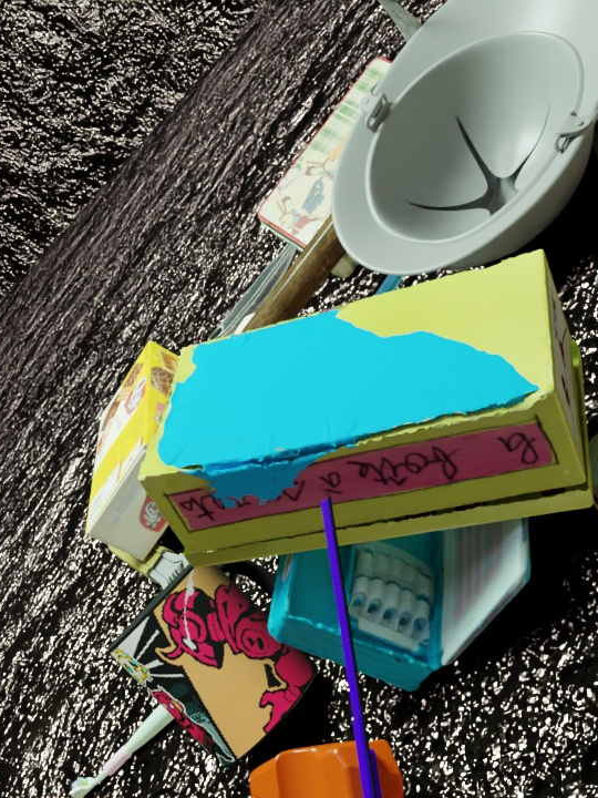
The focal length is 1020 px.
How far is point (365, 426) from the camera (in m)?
0.501
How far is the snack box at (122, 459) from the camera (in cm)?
98.6
